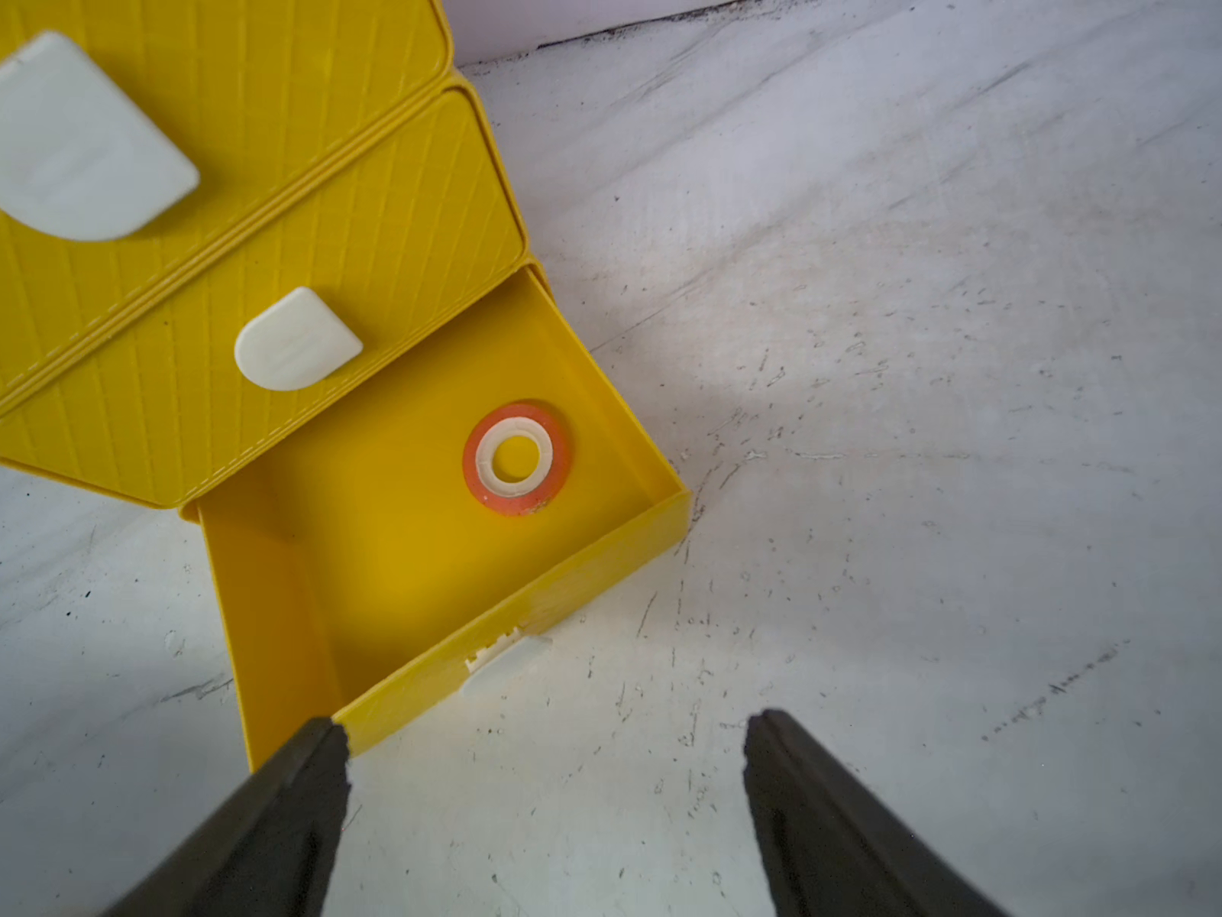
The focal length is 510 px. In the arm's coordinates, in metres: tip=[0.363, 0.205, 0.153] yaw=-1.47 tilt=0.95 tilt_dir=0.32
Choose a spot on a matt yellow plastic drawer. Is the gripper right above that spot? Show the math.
Matt yellow plastic drawer: pixel (404, 237)
Going straight down, the gripper lands at: (635, 729)
Error right in the picture: about -0.055 m
Error up in the picture: about 0.144 m
Picture right, in the arm's axes = (cos(yaw), sin(yaw)) = (cos(-1.47), sin(-1.47)) = (0.101, -0.995)
Picture up, in the arm's axes = (-sin(yaw), cos(yaw)) = (0.995, 0.101)
Move = error right * picture right + error up * picture up = -0.055 * (0.101, -0.995) + 0.144 * (0.995, 0.101) = (0.138, 0.069) m
Goal = tip + move = (0.363, 0.205) + (0.138, 0.069) = (0.501, 0.274) m
Distance to move = sqrt(0.138^2 + 0.069^2) = 0.154 m
Lined up (within 0.02 m)? 0.154 >= 0.02, so no
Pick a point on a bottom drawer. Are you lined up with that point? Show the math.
Bottom drawer: pixel (373, 575)
Going straight down, the gripper lands at: (635, 729)
Error right in the picture: about -0.129 m
Error up in the picture: about 0.065 m
Picture right, in the arm's axes = (cos(yaw), sin(yaw)) = (cos(-1.47), sin(-1.47)) = (0.101, -0.995)
Picture up, in the arm's axes = (-sin(yaw), cos(yaw)) = (0.995, 0.101)
Move = error right * picture right + error up * picture up = -0.129 * (0.101, -0.995) + 0.065 * (0.995, 0.101) = (0.052, 0.135) m
Goal = tip + move = (0.363, 0.205) + (0.052, 0.135) = (0.415, 0.340) m
Distance to move = sqrt(0.052^2 + 0.135^2) = 0.145 m
Lined up (within 0.02 m)? 0.145 >= 0.02, so no
